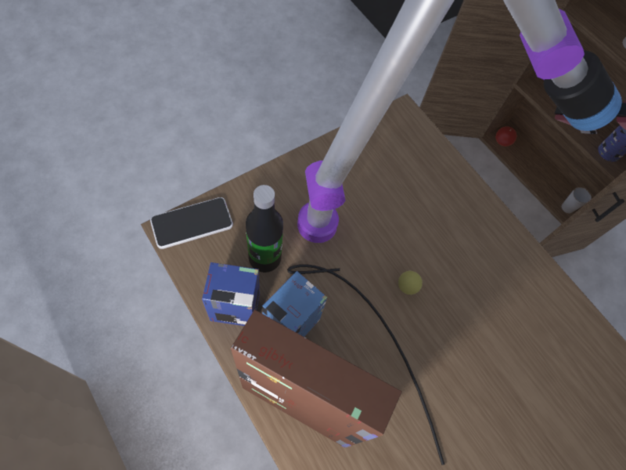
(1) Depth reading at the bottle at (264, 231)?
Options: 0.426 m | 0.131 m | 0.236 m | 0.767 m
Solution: 0.767 m
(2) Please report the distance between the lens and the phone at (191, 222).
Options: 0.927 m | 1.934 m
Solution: 0.927 m
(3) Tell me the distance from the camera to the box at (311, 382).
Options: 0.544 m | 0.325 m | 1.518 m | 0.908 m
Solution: 0.544 m
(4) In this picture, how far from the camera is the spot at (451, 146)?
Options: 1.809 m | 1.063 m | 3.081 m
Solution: 1.063 m
